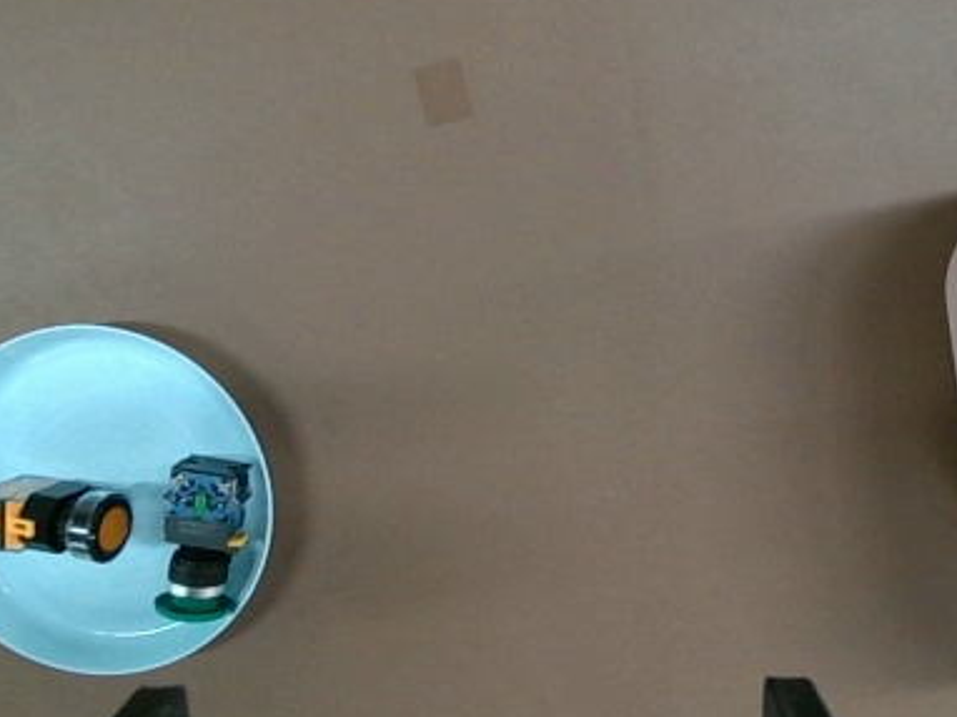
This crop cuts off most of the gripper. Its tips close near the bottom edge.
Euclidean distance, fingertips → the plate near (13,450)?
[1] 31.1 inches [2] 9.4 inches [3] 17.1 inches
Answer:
3
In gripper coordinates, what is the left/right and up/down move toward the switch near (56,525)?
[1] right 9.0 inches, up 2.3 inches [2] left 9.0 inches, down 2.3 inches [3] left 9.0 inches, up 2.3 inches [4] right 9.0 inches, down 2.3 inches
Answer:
2
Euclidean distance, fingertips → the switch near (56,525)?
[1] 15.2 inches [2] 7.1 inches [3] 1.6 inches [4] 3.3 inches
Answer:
1
